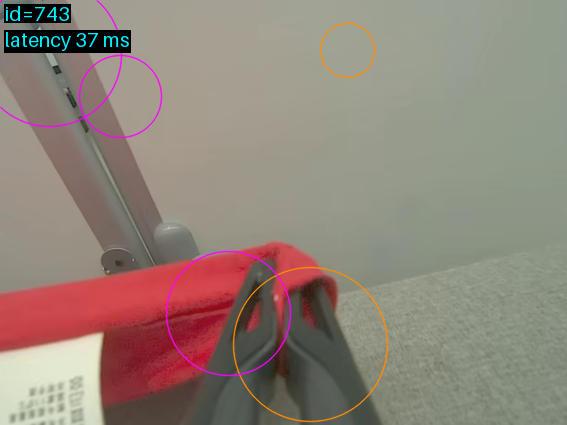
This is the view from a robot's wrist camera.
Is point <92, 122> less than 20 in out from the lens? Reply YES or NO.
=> YES.
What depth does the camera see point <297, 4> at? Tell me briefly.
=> Looking through the camera, point <297, 4> is about 15.2 in away.
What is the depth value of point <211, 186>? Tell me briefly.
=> Seen from the camera, point <211, 186> lies at a depth of 18.2 in.
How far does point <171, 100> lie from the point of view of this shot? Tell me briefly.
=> Along the camera's viewing axis, point <171, 100> is 16.4 in out.
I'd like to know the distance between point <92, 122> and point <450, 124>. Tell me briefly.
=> From point <92, 122> to point <450, 124> it is 13.4 in.
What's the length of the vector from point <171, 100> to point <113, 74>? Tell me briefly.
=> The distance separating point <171, 100> and point <113, 74> is roughly 2.1 in.
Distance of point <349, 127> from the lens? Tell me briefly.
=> The camera is separated from point <349, 127> by 17.5 in.
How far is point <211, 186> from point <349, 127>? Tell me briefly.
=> Point <211, 186> and point <349, 127> are 5.8 in apart.
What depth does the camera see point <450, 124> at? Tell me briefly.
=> From where the picture was taken, point <450, 124> is about 17.9 in away.
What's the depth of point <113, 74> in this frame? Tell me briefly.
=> The camera is separated from point <113, 74> by 15.7 in.
